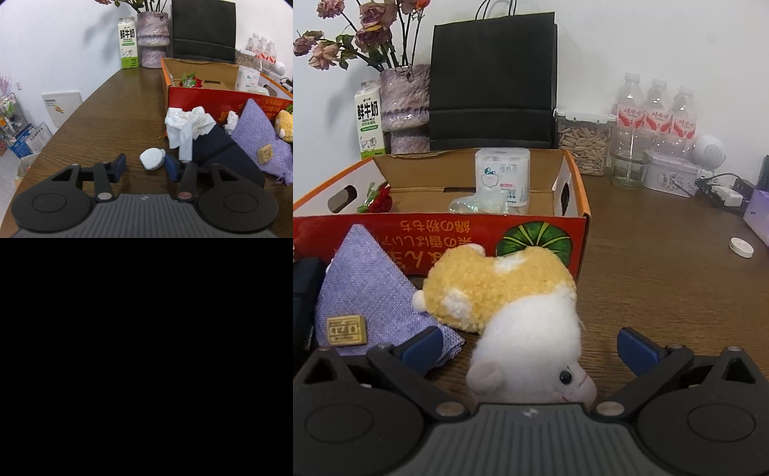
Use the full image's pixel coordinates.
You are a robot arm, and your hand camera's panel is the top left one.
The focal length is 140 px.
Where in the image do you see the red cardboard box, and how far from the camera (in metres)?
(211, 99), 0.184 metres

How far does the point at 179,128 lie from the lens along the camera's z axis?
0.156 m

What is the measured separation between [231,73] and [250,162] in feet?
1.158

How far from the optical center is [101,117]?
26.4cm

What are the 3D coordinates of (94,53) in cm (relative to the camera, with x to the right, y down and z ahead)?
(-27.8, -37.5, 64.6)

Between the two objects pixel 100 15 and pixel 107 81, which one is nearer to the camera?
pixel 107 81

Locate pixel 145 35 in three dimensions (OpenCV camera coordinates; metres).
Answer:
(0.000, -0.331, 0.449)

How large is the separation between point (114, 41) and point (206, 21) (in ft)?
1.472

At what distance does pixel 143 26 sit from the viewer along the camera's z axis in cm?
43.1

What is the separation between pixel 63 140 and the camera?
0.213 meters

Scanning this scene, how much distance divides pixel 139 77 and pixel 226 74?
0.962ft

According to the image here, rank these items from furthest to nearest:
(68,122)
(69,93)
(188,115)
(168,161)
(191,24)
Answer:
(69,93) → (191,24) → (68,122) → (188,115) → (168,161)

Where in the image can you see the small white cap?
(152, 161)

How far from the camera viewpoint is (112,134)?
0.726 ft

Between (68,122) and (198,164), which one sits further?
(68,122)

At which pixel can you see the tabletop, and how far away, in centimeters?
(110, 119), 25.7 centimeters

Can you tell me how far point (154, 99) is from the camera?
310mm

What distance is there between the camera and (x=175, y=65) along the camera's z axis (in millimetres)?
374

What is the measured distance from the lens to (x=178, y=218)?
0.044 meters
